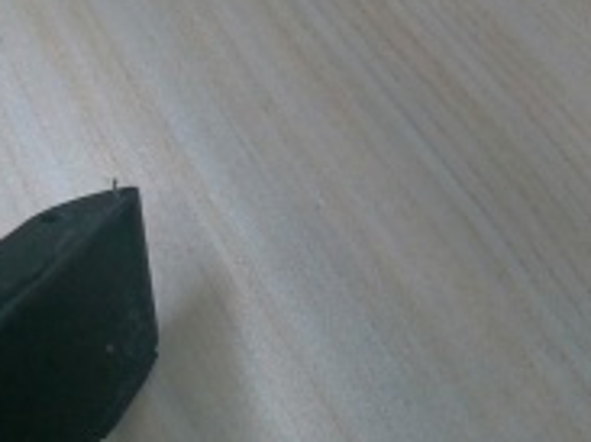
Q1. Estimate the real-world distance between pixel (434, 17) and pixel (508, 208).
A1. about 0.037 metres

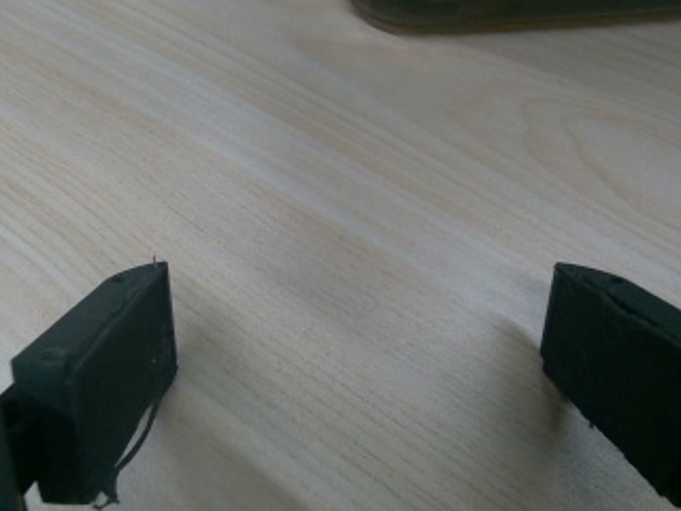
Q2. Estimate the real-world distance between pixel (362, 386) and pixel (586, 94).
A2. about 0.114 metres

